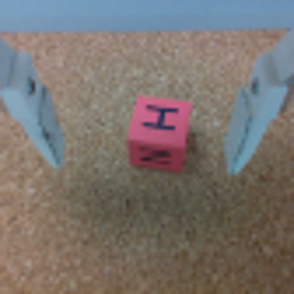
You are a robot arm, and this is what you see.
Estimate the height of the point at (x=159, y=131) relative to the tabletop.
3.4 cm
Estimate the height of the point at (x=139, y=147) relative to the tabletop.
2.6 cm
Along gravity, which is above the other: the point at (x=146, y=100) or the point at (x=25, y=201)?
the point at (x=146, y=100)
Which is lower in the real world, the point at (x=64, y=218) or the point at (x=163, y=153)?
the point at (x=64, y=218)
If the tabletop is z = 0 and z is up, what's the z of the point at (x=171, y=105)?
3.4 cm
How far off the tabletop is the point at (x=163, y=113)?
3.4 cm
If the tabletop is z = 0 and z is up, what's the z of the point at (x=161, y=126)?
3.4 cm
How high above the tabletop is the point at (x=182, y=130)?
3.4 cm
